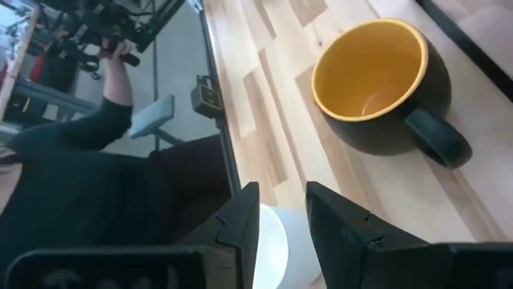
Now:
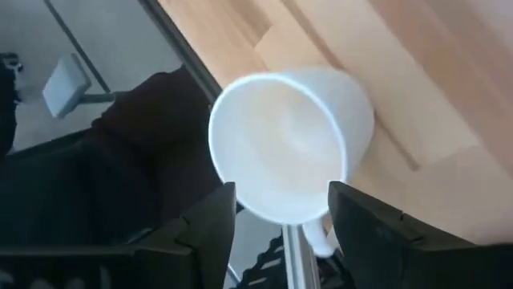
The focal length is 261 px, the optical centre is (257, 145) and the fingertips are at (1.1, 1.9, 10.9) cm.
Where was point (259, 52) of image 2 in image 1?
[275, 192]
